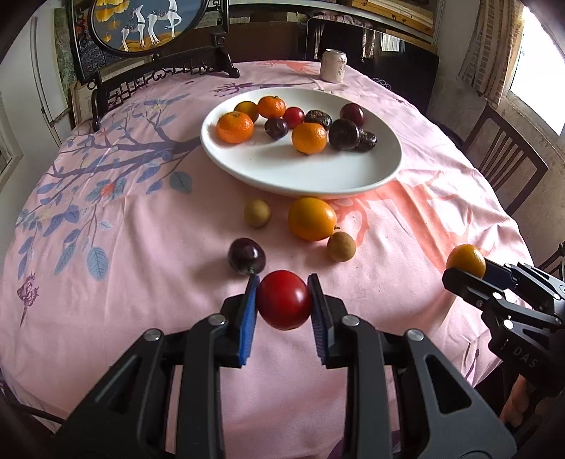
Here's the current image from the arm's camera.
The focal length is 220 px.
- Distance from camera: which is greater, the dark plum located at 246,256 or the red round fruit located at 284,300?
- The dark plum, by depth.
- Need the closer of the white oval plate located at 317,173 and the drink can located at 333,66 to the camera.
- I'd say the white oval plate.
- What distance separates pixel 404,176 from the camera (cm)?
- It's roughly 24.8 cm from the lens.
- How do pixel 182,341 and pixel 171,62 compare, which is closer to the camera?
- Pixel 182,341 is nearer.
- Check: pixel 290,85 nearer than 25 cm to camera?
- No.
